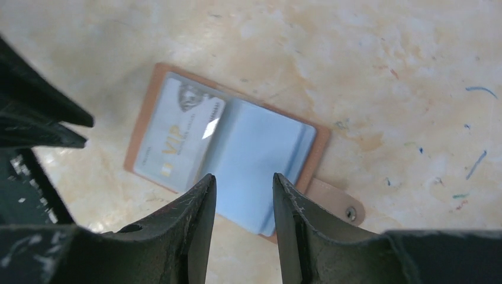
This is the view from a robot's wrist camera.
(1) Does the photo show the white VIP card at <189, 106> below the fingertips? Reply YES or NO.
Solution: NO
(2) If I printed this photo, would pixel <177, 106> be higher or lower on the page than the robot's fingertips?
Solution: higher
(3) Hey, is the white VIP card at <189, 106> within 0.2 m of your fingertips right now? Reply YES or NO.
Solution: YES
